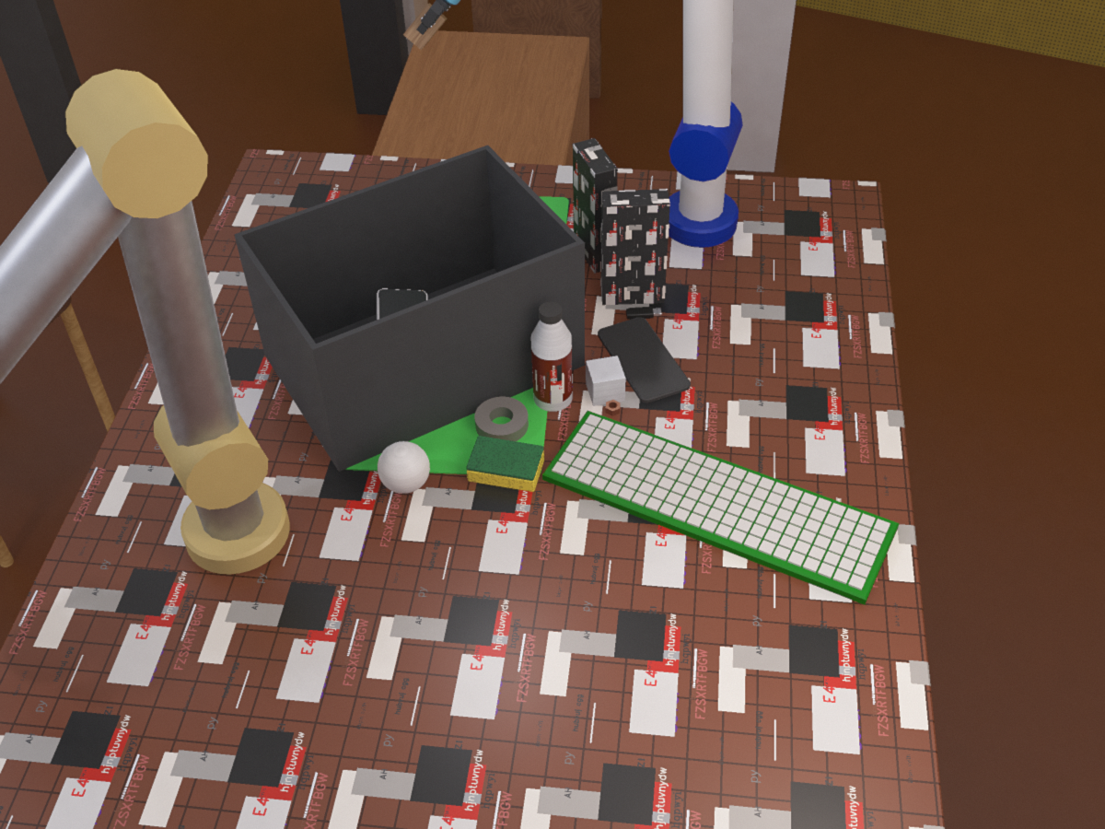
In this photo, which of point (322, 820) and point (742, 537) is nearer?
point (322, 820)

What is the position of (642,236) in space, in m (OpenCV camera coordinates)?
(0.127, -0.252, 1.791)

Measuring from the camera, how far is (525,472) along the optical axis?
161.9cm

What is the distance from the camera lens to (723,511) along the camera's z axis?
5.211 ft

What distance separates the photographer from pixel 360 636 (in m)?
1.487

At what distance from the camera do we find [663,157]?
3.709 meters

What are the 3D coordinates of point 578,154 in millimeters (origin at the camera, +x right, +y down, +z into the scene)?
(38, -379, 1843)

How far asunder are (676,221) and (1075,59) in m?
2.663

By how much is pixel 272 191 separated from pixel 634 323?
2.235 ft

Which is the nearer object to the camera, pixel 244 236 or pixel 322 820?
pixel 322 820

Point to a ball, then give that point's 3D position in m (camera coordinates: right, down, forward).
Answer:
(403,467), at (-0.187, 0.066, 1.588)

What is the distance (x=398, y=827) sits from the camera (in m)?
1.322

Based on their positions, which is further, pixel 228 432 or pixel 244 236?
pixel 244 236

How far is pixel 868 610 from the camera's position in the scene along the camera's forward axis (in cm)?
149.8

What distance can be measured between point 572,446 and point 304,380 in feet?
1.174

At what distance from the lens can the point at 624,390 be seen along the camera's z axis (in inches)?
68.08

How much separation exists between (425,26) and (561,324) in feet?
1.778

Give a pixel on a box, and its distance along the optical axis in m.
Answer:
(589, 195), 1.849 m

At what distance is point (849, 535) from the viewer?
61.19 inches
